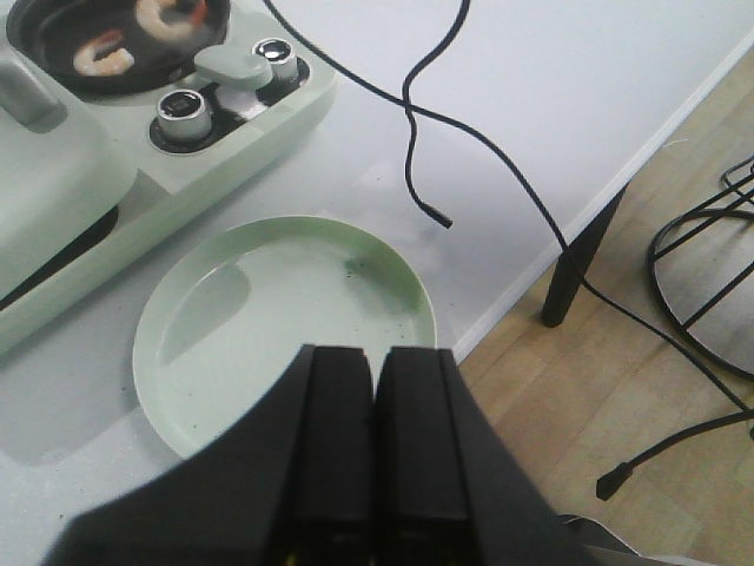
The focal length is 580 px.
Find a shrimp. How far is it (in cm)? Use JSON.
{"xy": [119, 61], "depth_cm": 44.6}
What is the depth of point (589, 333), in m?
1.34
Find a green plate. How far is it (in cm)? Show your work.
Position in the image: (280, 283)
Edges: (135, 373), (405, 263)
Size in pixels = sqrt((405 - 135)^2 + (373 - 263)^2) = 292 px
Actual size: about 18.1 cm
Distance from the camera = focal length * actual size / size in pixels = 580 * 18.1 / 292 = 36.0 cm
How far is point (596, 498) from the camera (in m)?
1.13
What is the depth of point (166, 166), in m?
0.38
